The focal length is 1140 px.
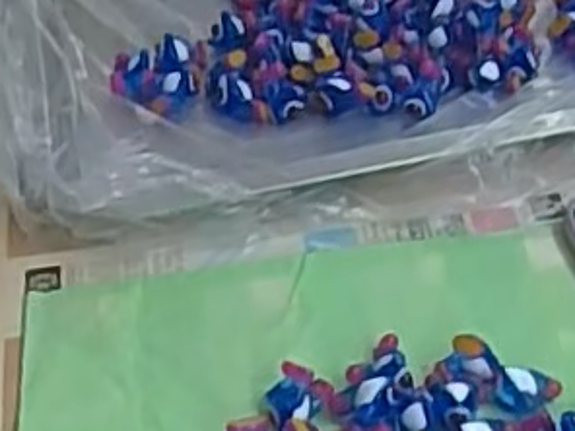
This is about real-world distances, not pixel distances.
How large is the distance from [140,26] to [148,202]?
139 millimetres

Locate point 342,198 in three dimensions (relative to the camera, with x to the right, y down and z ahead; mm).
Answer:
(21, -6, 425)

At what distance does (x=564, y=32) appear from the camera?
1.614ft

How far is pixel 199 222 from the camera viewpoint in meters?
0.42

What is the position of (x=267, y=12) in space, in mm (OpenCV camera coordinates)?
(-9, -88, 498)

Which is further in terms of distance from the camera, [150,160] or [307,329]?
[150,160]

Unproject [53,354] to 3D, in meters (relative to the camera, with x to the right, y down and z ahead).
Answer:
(-0.080, 0.048, 0.396)

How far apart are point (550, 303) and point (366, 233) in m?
0.07

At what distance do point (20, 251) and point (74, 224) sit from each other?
2.7 centimetres

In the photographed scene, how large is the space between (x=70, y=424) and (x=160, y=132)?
0.13 metres

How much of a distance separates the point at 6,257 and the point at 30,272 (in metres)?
0.01

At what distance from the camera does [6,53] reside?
449mm

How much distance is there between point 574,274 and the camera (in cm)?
40.7

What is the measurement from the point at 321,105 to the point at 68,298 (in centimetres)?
13.1

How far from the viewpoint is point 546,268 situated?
0.41m

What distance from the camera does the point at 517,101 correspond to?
17.77 inches

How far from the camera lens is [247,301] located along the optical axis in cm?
40.1

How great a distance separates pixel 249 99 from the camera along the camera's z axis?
468 millimetres

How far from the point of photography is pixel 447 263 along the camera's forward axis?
41.4cm

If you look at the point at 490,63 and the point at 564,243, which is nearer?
the point at 564,243

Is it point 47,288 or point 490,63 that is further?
point 490,63
